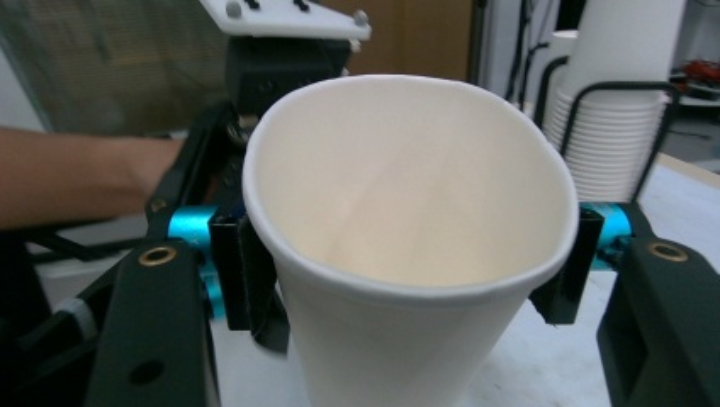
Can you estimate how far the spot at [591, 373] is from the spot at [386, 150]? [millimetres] Just about 199 millimetres.
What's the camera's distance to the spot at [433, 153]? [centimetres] It's roughly 10 centimetres from the lens.
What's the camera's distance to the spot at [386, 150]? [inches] Estimated at 4 inches.
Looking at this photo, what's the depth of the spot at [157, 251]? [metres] 0.07 metres, roughly.
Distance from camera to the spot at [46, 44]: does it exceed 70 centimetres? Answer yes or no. yes
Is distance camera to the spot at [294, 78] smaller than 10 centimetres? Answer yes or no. no
